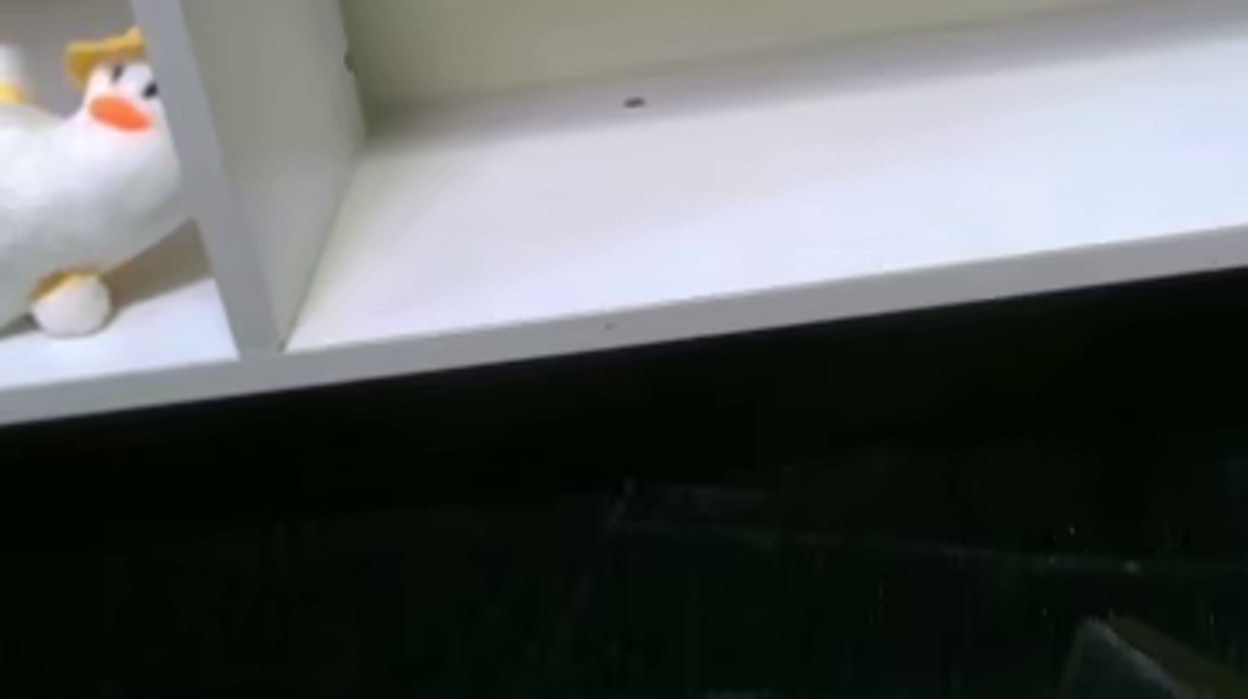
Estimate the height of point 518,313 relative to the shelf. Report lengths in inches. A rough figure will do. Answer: Roughly 0 inches
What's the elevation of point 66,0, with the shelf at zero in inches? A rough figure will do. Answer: Roughly 3 inches
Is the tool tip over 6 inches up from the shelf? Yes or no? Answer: No
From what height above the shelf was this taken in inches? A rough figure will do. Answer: Roughly 6 inches
